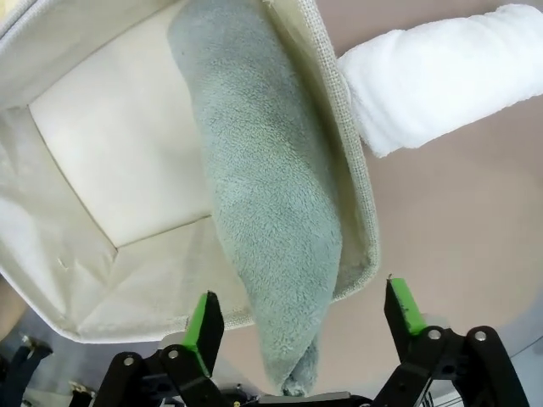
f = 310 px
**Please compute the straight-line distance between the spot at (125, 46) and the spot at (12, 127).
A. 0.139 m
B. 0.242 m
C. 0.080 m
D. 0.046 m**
A.

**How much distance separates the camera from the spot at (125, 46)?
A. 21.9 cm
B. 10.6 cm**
A.

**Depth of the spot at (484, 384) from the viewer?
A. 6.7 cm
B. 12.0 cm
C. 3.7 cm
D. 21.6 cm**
A.

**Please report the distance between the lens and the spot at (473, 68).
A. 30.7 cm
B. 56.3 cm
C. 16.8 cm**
C.

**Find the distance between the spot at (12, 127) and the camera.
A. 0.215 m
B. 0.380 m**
A.

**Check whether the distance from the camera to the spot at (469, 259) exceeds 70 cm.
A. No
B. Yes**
A.

